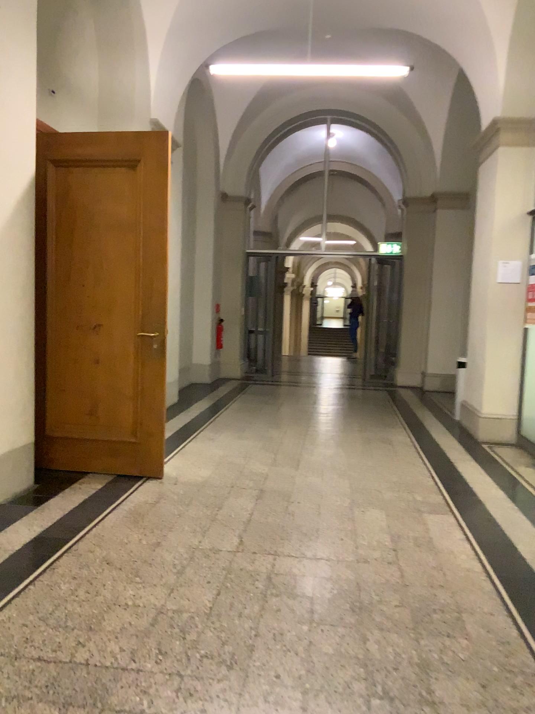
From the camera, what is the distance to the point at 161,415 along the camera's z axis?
164 inches

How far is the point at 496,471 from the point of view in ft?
14.4

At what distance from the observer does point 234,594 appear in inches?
97.1

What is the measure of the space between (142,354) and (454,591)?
2.50 metres

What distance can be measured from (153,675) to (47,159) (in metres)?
3.46

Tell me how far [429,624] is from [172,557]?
46.8 inches

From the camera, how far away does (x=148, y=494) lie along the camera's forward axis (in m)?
3.71

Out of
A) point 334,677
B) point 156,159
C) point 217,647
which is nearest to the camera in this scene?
point 334,677

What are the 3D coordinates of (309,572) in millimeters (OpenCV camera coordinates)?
(196, 1014, 2699)

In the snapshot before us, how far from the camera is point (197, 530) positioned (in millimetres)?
3148

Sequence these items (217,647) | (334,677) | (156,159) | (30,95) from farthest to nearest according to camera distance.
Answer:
(156,159), (30,95), (217,647), (334,677)

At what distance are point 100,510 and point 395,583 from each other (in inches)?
66.7

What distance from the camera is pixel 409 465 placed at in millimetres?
4520

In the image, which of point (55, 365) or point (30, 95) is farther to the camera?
point (55, 365)

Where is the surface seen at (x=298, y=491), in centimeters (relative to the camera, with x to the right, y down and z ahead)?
(21, 93, 387)

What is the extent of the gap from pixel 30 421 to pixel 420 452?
10.0 feet

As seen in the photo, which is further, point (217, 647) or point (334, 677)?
point (217, 647)

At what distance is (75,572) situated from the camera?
262cm

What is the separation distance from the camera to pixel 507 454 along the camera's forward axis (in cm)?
484

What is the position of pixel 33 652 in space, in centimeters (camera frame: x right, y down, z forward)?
(-79, 103, 201)

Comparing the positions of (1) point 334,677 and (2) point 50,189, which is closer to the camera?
(1) point 334,677

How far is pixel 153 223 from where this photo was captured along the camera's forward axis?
4.01 meters

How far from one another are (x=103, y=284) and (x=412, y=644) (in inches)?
118
